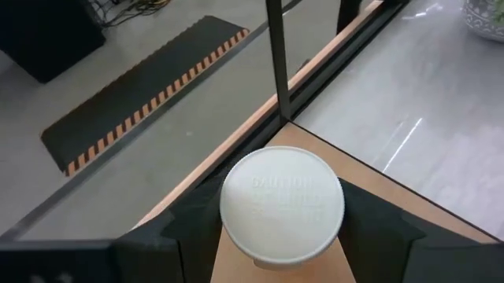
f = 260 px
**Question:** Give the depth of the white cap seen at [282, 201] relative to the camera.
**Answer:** 0.087 meters

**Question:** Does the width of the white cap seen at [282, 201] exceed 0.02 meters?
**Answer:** yes

